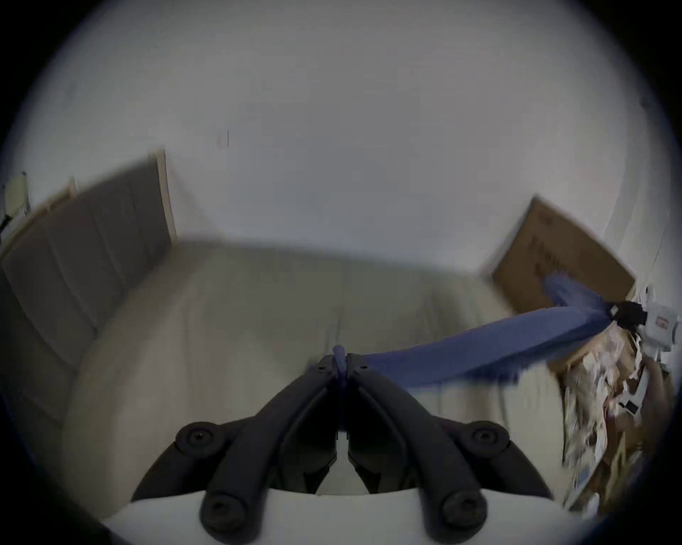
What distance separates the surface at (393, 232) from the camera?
It's roughly 0.750 m from the lens.
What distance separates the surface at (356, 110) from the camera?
It's roughly 0.467 m from the lens.
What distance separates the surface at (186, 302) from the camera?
It's roughly 0.392 m from the lens.
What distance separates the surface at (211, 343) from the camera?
It's roughly 0.336 m from the lens.
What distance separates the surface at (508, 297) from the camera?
It's roughly 0.696 m from the lens.
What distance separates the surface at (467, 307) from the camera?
It's roughly 0.584 m from the lens.
